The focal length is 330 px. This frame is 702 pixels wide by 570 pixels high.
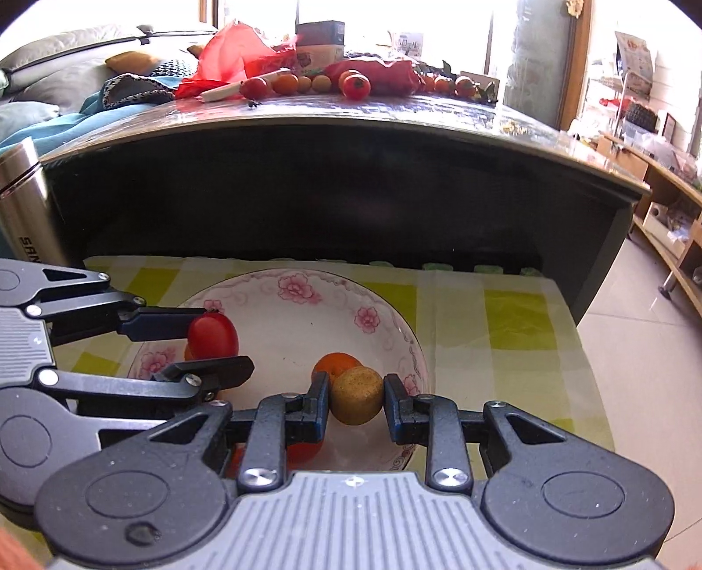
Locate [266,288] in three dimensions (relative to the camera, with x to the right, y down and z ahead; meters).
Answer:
(-0.065, -0.011, 0.234)

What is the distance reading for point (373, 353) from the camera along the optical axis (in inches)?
8.08

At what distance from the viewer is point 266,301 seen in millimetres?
234

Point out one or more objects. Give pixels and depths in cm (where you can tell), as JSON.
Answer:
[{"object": "flowered plate", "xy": [281, 325], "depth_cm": 22.9}, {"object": "green-checked cloth", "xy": [504, 320], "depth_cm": 23.3}, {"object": "tan longan", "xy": [356, 396], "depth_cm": 12.9}, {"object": "dark table", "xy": [351, 114], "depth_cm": 19.6}, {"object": "small orange", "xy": [336, 365]}]

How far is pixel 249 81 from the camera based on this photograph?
0.938 ft

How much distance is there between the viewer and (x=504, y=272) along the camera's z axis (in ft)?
0.91

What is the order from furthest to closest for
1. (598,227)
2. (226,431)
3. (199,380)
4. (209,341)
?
(598,227), (209,341), (199,380), (226,431)

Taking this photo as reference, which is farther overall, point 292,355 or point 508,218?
point 508,218

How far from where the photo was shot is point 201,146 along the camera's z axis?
21.3 cm

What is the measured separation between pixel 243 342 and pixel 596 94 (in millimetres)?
2313

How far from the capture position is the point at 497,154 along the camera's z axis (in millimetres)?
196

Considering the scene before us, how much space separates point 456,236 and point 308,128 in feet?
0.47

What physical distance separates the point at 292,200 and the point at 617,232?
29.4cm

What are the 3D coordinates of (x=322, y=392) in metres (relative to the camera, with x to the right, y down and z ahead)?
(-0.012, 0.032, 0.116)

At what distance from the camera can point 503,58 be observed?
1764 millimetres

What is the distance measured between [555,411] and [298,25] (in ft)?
2.13

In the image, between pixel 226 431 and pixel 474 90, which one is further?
pixel 474 90

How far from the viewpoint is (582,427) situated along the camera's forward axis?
0.17 m
